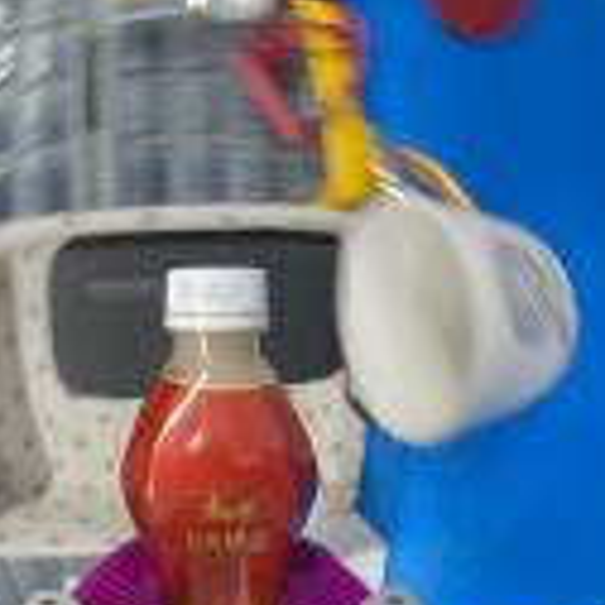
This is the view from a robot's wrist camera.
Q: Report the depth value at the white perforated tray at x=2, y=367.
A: That's 27.7 cm.
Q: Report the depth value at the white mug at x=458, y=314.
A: That's 12.6 cm.
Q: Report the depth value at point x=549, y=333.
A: That's 13.7 cm.
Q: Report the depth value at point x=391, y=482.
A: That's 30.3 cm.
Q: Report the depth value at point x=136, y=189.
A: That's 32.0 cm.
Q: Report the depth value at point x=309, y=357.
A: That's 30.8 cm.
